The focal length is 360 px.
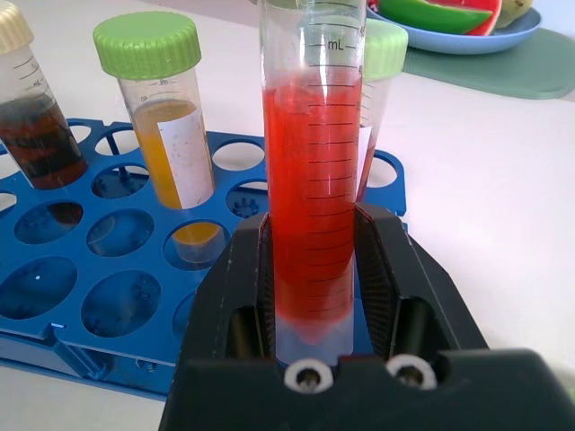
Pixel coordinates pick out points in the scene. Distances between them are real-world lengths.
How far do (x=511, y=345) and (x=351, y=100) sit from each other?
0.490 ft

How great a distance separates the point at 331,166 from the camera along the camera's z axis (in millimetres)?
95

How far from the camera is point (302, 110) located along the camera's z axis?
0.301 ft

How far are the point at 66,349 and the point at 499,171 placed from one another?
0.281m

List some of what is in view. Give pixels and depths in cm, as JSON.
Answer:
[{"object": "red test tube", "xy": [309, 171], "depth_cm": 9.5}]

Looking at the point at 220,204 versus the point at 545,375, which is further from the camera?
the point at 220,204

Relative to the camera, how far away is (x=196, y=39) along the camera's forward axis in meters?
0.123

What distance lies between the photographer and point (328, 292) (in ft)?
0.351

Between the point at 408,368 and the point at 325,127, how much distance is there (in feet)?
0.196

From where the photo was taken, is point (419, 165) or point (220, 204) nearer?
point (220, 204)

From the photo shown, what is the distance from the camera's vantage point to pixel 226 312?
67 millimetres

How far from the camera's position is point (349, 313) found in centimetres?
11.6

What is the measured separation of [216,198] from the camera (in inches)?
6.75

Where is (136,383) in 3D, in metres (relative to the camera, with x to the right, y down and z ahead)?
(-0.062, 0.071, 0.149)

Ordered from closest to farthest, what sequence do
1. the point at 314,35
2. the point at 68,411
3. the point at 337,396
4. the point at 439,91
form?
the point at 337,396 < the point at 314,35 < the point at 68,411 < the point at 439,91

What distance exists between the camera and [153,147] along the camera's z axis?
0.139 meters

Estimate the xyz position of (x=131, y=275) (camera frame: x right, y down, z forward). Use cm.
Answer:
(-6.1, 2.4, 14.2)

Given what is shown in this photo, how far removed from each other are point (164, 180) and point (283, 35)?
0.086 m
